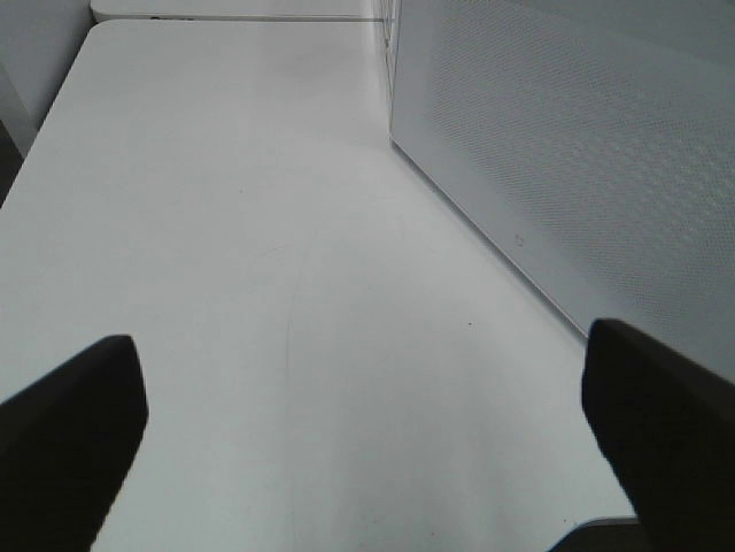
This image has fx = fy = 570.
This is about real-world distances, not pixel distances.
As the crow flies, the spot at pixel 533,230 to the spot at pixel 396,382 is 153 mm.
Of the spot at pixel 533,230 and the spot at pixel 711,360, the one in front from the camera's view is the spot at pixel 711,360.
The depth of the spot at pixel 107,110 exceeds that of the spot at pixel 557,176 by 218 mm.
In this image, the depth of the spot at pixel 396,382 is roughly 401 mm.
